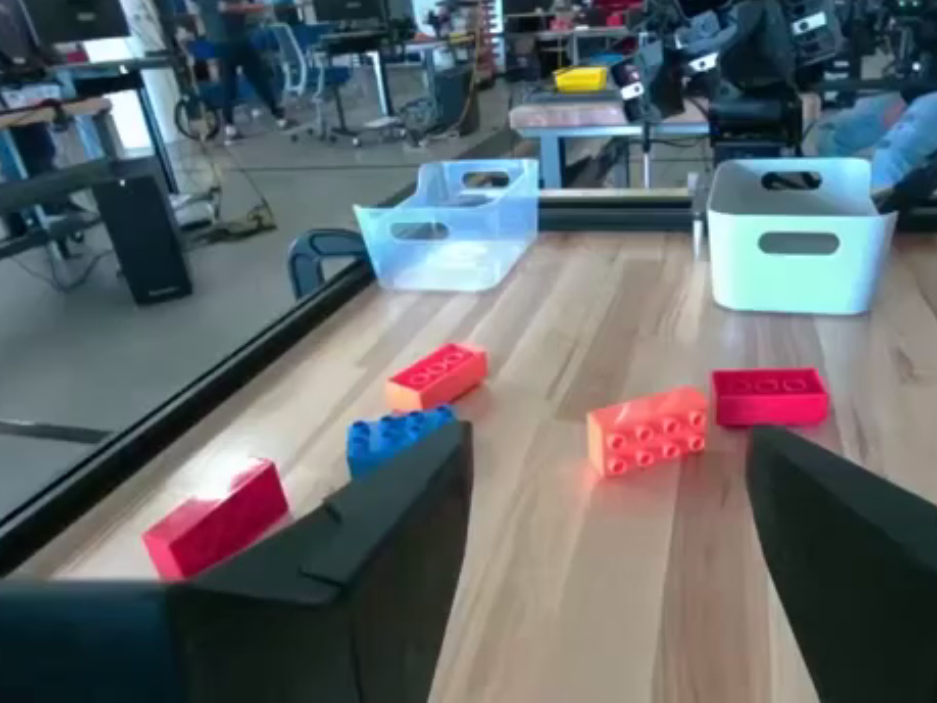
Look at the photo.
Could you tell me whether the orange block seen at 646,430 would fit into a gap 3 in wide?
Yes.
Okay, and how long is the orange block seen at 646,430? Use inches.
About 2.6 in.
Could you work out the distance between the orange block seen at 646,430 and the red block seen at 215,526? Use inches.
About 8.6 in.
